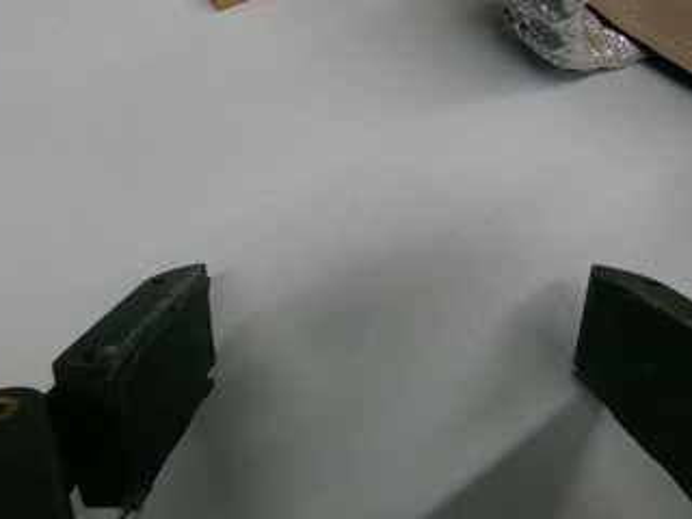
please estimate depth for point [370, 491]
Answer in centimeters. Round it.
10 centimeters
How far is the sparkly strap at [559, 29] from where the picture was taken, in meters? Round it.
0.14 meters
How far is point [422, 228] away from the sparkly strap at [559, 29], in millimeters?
74 millimeters
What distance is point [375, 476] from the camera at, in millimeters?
100 millimeters
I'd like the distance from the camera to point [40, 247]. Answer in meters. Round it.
0.13 meters
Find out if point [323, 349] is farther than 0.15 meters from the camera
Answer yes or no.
no
